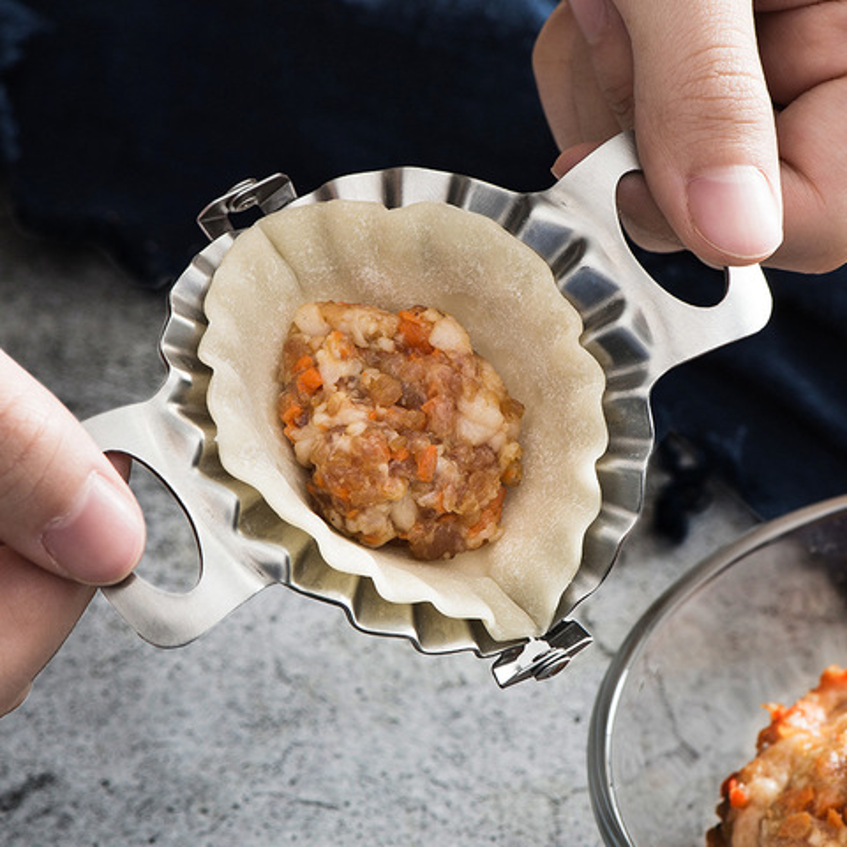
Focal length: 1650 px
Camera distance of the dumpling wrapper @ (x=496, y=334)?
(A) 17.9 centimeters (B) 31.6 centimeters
B
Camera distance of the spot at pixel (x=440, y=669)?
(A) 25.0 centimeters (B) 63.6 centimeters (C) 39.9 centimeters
C
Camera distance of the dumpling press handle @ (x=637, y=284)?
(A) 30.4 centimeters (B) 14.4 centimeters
A
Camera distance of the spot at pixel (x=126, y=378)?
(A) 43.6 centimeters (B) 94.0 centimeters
A
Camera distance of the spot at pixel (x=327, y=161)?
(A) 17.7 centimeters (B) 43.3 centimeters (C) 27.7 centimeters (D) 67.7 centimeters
B
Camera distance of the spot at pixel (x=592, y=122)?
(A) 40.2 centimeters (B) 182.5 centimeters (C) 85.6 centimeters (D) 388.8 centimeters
A
